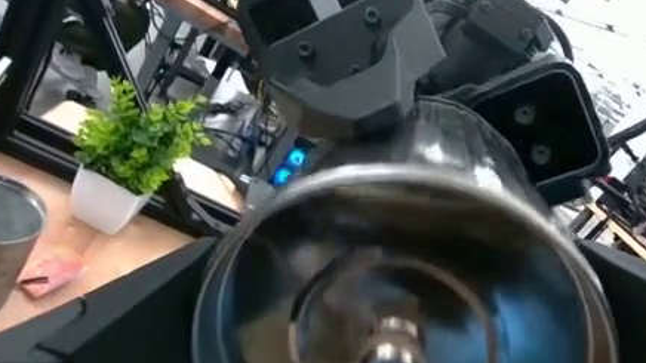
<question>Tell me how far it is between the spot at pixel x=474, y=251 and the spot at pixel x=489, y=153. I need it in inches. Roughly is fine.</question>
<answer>1</answer>
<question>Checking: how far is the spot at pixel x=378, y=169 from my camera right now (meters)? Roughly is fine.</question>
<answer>0.08</answer>
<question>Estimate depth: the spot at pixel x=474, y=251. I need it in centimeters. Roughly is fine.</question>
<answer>8</answer>
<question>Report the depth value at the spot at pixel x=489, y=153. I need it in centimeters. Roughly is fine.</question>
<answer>10</answer>
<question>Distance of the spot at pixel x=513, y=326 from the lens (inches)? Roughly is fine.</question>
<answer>3</answer>
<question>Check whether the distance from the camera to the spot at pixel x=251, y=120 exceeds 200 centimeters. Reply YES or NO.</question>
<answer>YES</answer>
